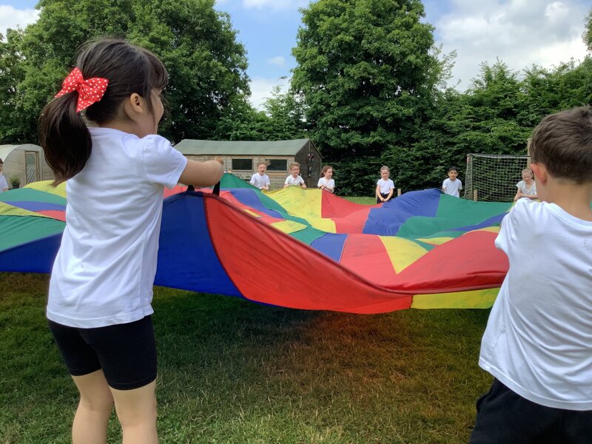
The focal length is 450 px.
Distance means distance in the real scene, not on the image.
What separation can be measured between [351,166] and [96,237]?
1683cm

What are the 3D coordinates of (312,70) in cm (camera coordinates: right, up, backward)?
(69, 625, -1875)

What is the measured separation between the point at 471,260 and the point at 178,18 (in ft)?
70.7

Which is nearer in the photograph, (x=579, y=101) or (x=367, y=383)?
(x=367, y=383)

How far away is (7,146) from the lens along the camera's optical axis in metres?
15.4

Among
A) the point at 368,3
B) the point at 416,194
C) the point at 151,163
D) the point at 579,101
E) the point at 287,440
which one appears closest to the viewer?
the point at 151,163

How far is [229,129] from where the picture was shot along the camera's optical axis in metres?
20.1

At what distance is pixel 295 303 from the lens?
1.88 m

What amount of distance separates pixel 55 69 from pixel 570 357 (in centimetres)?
2086

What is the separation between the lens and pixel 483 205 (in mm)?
3824

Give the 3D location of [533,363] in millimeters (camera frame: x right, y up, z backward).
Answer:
(505, -301, -964)

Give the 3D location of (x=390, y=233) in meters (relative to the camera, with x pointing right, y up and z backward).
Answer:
(0.68, -0.08, -3.26)

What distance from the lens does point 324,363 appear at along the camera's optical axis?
2449mm

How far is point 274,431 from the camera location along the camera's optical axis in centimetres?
181

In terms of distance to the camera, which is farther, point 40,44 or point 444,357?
point 40,44

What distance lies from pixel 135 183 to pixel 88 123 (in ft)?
0.77

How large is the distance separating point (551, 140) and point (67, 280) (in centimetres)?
111

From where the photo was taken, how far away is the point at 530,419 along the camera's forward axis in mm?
958

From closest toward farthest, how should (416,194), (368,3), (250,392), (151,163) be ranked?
(151,163) → (250,392) → (416,194) → (368,3)

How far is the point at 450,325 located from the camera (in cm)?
313

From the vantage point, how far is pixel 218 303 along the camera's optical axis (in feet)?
11.5

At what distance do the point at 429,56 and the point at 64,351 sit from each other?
772 inches

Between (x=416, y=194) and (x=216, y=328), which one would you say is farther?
(x=416, y=194)
